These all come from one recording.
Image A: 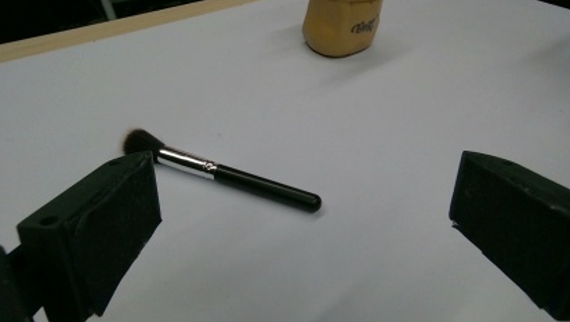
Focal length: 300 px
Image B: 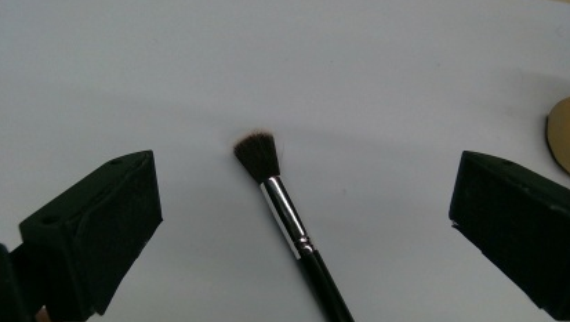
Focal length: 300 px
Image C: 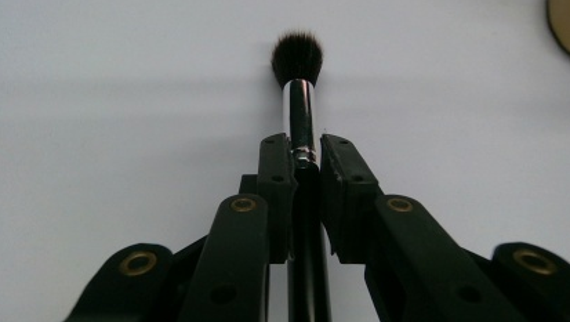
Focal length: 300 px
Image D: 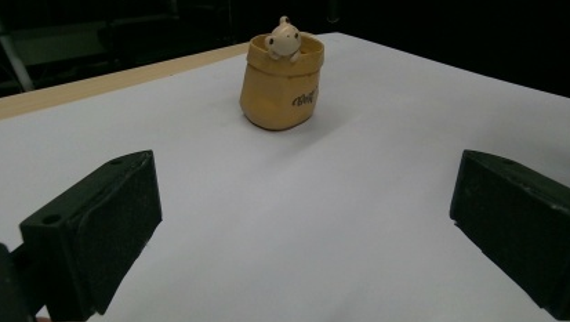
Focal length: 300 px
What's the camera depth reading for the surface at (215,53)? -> 52.5 centimetres
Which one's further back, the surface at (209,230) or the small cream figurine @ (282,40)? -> the small cream figurine @ (282,40)
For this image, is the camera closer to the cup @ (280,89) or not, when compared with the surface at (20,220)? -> no
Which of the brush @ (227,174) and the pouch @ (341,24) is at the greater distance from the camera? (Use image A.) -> the pouch
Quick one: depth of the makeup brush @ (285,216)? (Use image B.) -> 16.4 centimetres
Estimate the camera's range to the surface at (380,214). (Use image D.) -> 22.6 centimetres
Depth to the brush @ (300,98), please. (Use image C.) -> 12.5 centimetres
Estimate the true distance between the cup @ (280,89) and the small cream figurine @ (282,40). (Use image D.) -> 4.6 centimetres
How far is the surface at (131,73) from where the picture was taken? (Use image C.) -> 13.8 centimetres
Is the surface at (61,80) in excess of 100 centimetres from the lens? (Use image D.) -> yes
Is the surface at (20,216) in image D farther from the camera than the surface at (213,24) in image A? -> no
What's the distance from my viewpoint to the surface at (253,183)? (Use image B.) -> 17.2 centimetres
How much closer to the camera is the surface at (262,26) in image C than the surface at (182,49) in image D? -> 97.8 centimetres
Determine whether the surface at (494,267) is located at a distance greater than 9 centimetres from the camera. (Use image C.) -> no
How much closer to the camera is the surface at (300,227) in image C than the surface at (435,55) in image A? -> 24.7 centimetres
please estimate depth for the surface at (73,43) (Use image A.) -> 36.4 centimetres
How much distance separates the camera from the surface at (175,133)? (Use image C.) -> 13.3 centimetres
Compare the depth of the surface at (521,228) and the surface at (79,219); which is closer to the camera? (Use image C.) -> the surface at (79,219)
